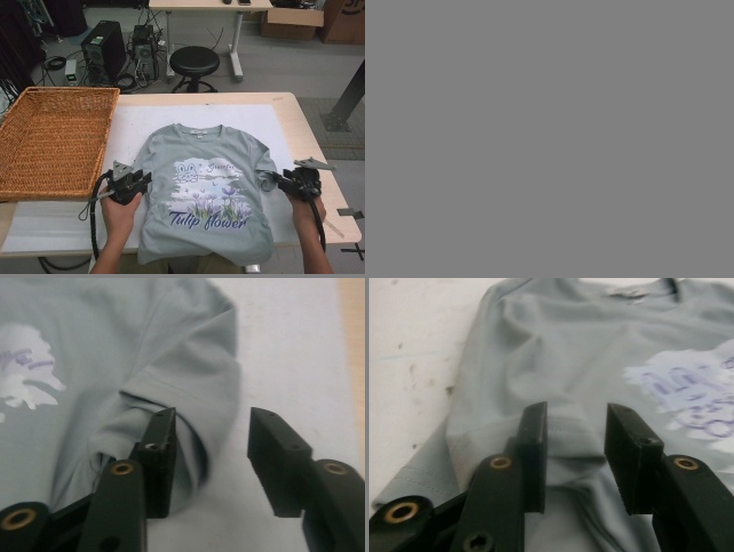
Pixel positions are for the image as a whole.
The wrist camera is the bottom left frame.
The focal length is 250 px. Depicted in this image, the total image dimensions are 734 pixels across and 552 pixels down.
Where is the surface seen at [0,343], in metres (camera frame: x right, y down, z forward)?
(-0.139, -0.055, 0.192)

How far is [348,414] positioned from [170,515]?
115 mm

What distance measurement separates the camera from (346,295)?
0.225 m

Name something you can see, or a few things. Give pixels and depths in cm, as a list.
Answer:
- bunched sleeve (194, 375): 15.9 cm

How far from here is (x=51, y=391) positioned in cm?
16.5

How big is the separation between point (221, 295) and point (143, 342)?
82 mm

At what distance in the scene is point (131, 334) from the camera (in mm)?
188

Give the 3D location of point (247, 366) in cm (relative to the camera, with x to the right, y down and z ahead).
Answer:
(4.4, -3.3, 16.7)

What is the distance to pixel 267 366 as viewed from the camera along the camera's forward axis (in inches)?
6.49

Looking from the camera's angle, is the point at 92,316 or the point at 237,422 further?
the point at 92,316

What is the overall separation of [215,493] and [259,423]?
0.163 ft

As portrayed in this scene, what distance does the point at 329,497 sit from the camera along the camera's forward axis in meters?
0.057

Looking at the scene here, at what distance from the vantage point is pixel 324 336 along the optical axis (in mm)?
176

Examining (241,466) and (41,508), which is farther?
(241,466)

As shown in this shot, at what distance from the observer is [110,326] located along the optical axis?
194 mm

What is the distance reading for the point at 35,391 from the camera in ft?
0.545

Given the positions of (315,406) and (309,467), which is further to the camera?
(315,406)

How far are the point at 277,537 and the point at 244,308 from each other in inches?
6.67
